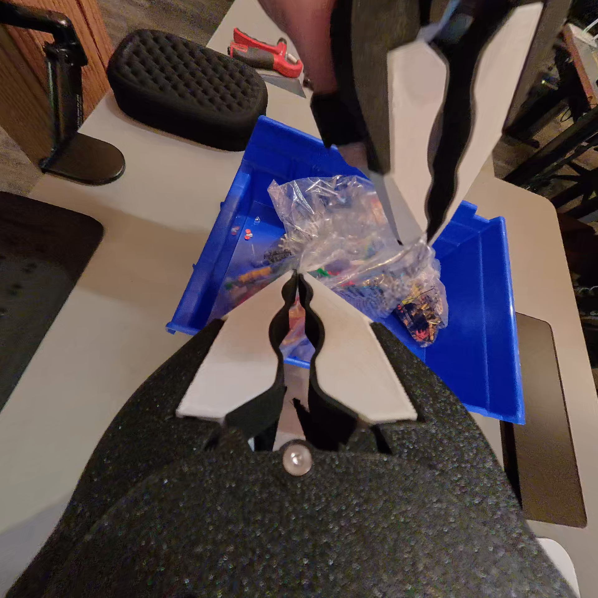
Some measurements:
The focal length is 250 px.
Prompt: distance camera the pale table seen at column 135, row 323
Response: approx. 0.25 metres

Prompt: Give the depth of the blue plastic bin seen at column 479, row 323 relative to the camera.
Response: approx. 0.26 metres

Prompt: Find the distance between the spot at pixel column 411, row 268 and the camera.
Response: approx. 0.20 metres

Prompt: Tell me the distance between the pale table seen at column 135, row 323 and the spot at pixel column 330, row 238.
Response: approx. 0.21 metres

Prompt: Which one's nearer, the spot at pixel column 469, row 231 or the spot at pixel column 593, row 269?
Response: the spot at pixel column 469, row 231

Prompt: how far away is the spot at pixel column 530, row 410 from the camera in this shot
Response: approx. 0.33 metres

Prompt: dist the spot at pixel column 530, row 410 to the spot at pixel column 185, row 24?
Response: approx. 2.70 metres

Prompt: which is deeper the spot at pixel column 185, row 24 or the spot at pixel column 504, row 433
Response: the spot at pixel column 185, row 24

